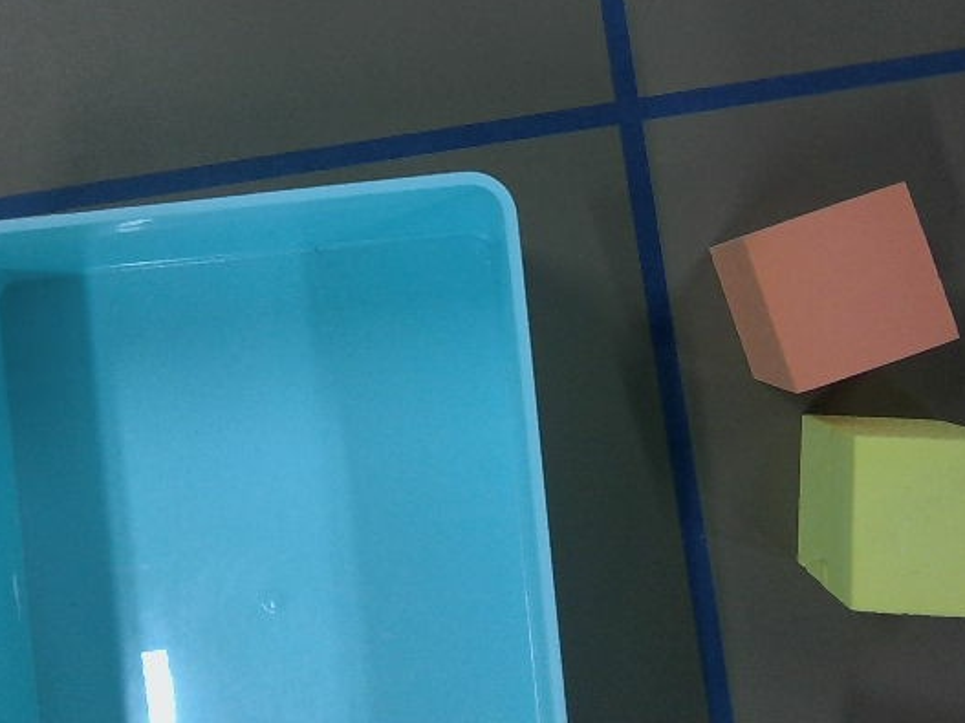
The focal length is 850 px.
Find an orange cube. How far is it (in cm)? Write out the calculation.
Position in the image: (834, 286)
Opposite edges: (736, 326), (932, 260)
Size in pixels = √((932 - 736)² + (326 - 260)²) = 207 px
Real size ≈ 7.8 cm
Distance from the camera = focal length × real size / size in pixels = 850 × 7.8 / 207 = 32.0 cm
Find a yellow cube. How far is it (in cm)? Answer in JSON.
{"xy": [912, 513], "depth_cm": 31.2}
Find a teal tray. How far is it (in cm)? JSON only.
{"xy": [273, 451], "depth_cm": 37.4}
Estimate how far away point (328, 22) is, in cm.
37.5
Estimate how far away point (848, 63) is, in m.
0.367
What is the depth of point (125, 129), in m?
0.378
